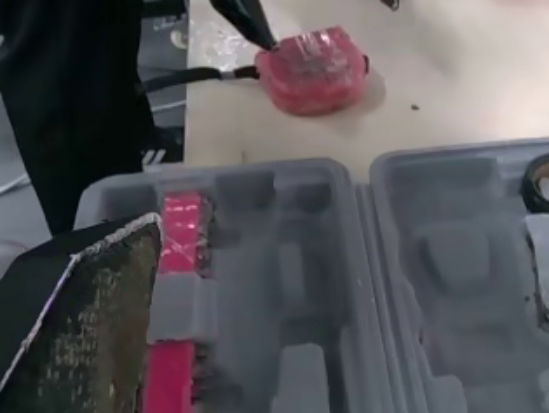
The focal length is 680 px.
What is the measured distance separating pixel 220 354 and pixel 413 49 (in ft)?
0.80

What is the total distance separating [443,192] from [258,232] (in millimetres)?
86

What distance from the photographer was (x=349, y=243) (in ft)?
0.97

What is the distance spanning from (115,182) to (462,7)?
10.58 inches

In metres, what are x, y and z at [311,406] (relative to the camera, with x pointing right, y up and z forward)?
(0.013, -0.070, 0.242)

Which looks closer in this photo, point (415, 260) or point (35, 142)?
point (415, 260)

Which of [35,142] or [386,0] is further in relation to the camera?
[35,142]

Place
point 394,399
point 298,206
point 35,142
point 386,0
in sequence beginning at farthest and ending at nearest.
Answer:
point 35,142, point 386,0, point 298,206, point 394,399

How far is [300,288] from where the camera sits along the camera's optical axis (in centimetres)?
28.4

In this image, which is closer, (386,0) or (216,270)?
(216,270)

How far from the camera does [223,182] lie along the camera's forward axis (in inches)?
12.15

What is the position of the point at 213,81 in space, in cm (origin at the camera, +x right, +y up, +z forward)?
(-3.6, 7.5, 41.1)

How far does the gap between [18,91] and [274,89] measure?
656 mm

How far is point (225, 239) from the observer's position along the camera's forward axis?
302 millimetres

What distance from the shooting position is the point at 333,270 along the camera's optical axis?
0.29 meters

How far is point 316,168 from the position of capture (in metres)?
0.30

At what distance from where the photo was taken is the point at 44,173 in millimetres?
1004

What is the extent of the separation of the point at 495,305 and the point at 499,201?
0.06 meters

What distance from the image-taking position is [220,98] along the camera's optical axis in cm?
40.0

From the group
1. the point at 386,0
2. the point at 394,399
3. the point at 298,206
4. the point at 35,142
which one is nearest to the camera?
the point at 394,399

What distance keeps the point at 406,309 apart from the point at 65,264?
0.689 ft

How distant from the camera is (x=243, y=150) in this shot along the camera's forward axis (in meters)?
0.37

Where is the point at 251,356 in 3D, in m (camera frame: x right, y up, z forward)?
(-0.008, -0.056, 0.260)
